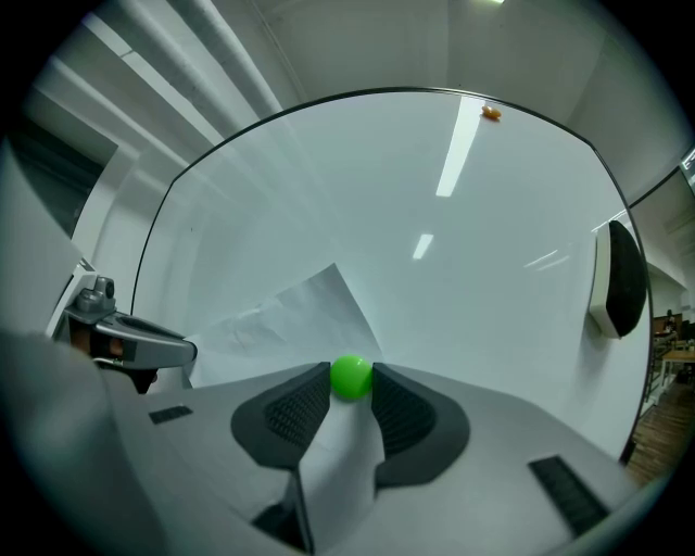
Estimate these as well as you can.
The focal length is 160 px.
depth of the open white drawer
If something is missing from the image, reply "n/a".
n/a
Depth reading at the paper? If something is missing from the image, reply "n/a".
5 in
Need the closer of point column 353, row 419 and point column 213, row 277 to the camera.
point column 353, row 419
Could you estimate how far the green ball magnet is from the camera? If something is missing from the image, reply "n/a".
4 in
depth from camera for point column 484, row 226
4 in
